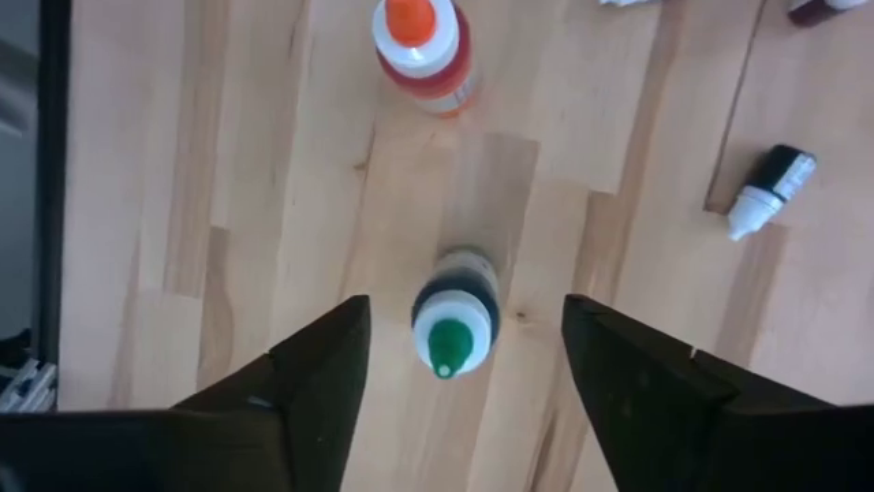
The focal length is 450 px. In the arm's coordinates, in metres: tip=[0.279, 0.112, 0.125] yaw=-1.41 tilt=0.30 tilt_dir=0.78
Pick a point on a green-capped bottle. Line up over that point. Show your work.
Green-capped bottle: pixel (455, 325)
Going straight down, the gripper lands at: (497, 248)
Error right in the image ≈ -0.009 m
Error up in the image ≈ -0.014 m
Image right, in the arm's axes = (cos(yaw), sin(yaw)) = (cos(-1.41), sin(-1.41)) = (0.160, -0.987)
Image up, in the arm's axes = (-sin(yaw), cos(yaw)) = (0.987, 0.160)
Move = error right × image right + error up × image up = -0.009 × (0.160, -0.987) + (-0.014) × (0.987, 0.160) = (-0.015, 0.007) m
Goal = tip + move = (0.279, 0.112) + (-0.015, 0.007) = (0.264, 0.119) m
Length of the move = √((-0.015)² + 0.007²) = 0.017 m
Lined up to begin with (within 0.02 m)? 0.017 < 0.02, so yes
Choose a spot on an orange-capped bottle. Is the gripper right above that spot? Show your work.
Orange-capped bottle: pixel (426, 49)
Going straight down, the gripper lands at: (497, 248)
Error right in the image ≈ -0.019 m
Error up in the image ≈ 0.075 m
Image right, in the arm's axes = (cos(yaw), sin(yaw)) = (cos(-1.41), sin(-1.41)) = (0.160, -0.987)
Image up, in the arm's axes = (-sin(yaw), cos(yaw)) = (0.987, 0.160)
Move = error right × image right + error up × image up = -0.019 × (0.160, -0.987) + 0.075 × (0.987, 0.160) = (0.071, 0.031) m
Goal = tip + move = (0.279, 0.112) + (0.071, 0.031) = (0.350, 0.143) m
Length of the move = √(0.071² + 0.031²) = 0.077 m
Lined up (within 0.02 m)? 0.077 ≥ 0.02, so no
